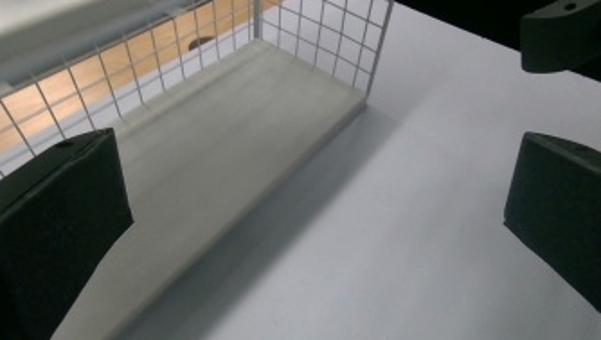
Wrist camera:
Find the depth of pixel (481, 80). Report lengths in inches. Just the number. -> 18.1
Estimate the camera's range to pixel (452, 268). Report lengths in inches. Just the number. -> 11.8
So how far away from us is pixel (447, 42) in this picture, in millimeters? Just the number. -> 511
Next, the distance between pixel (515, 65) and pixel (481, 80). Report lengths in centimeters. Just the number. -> 6.7
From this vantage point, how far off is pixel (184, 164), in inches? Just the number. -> 12.7
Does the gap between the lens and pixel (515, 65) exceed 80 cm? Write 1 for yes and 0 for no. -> 0
